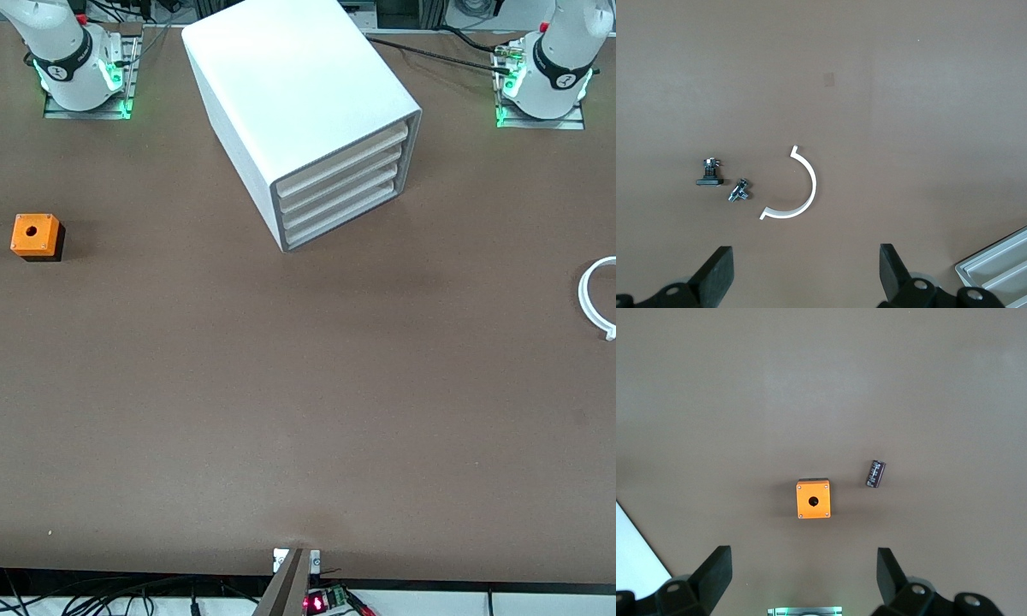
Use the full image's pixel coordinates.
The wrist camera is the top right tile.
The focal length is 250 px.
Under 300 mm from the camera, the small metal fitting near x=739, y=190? no
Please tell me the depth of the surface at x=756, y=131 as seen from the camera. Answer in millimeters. 568 mm
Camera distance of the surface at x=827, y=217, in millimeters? 608 mm
